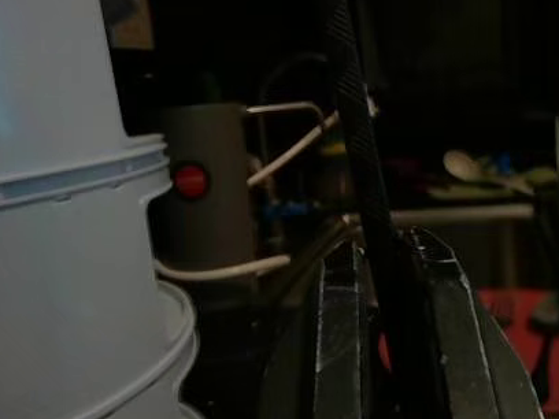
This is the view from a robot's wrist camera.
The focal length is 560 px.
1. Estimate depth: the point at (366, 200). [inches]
Around 4.0 in
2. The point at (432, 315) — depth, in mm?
Around 78 mm
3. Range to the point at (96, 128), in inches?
Around 10.3 in
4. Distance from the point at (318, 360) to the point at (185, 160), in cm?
Around 56.2 cm
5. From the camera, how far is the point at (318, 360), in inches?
Around 3.0 in
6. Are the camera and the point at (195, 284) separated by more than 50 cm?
Yep
